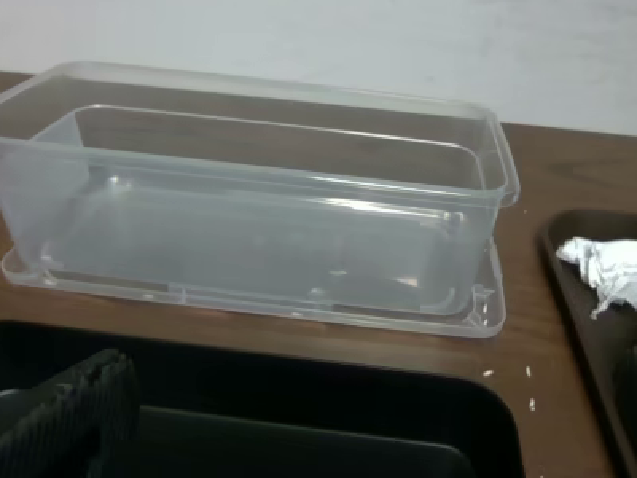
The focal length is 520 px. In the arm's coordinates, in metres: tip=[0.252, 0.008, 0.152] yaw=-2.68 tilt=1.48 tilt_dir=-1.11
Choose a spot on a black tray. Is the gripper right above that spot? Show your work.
Black tray: pixel (247, 413)
Going straight down, the gripper lands: below the picture
Error right in the picture ≈ -0.047 m
Error up in the picture ≈ 0.099 m
Picture right, in the arm's axes = (cos(yaw), sin(yaw)) = (cos(-2.68), sin(-2.68)) = (-0.895, -0.445)
Picture up, in the arm's axes = (-sin(yaw), cos(yaw)) = (0.445, -0.895)
Move = error right × picture right + error up × picture up = -0.047 × (-0.895, -0.445) + 0.099 × (0.445, -0.895) = (0.086, -0.068) m
Target = tip + move = (0.252, 0.008) + (0.086, -0.068) = (0.338, -0.060) m
Distance to move = √(0.086² + (-0.068)²) = 0.110 m
Lined up (within 0.02 m)? 0.110 ≥ 0.02, so no
